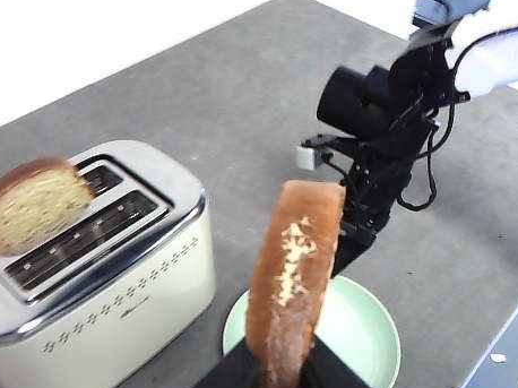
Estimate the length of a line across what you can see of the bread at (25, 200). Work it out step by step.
Actual size ~ 6.6 cm
Edge pixels: (7, 173), (49, 236)
Apparent size = sqrt((49 - 7)**2 + (236 - 173)**2) = 76 px
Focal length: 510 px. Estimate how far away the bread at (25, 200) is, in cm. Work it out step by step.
Depth = focal length * actual size / apparent size = 510 * 6.6 / 76 = 44.3 cm
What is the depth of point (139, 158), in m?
0.53
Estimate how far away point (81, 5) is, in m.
0.85
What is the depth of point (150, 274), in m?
0.48
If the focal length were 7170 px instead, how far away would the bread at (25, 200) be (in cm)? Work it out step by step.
Depth = focal length * actual size / apparent size = 7170 * 6.6 / 76 = 622.7 cm
